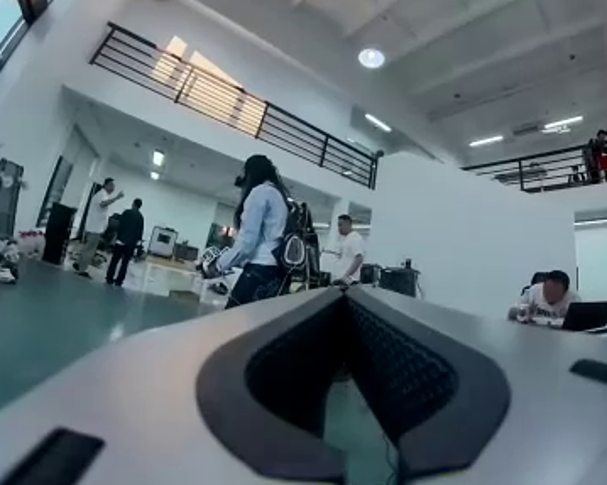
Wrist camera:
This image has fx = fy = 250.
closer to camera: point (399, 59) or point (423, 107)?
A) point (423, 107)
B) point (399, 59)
B
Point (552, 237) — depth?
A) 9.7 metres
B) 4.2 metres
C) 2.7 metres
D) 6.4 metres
C
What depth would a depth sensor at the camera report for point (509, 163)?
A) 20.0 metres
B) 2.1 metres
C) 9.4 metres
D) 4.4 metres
D
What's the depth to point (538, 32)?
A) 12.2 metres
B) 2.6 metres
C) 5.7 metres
B
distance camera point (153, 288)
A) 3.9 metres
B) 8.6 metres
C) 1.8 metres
A
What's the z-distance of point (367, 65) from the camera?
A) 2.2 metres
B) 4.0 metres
B
